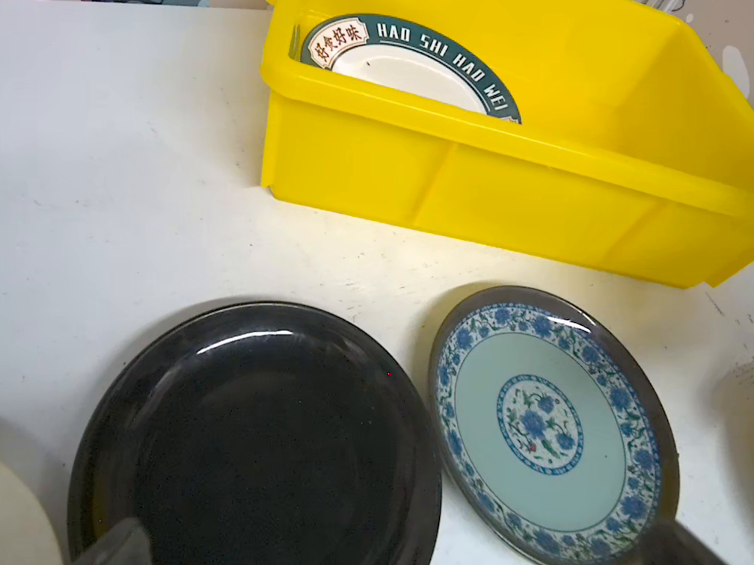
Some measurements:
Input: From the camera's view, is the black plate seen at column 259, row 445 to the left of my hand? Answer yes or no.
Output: yes
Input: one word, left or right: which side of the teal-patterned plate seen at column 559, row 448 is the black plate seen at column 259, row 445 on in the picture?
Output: left
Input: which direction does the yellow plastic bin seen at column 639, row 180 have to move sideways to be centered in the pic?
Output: left
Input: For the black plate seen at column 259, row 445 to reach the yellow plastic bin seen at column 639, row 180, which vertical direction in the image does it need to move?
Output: up
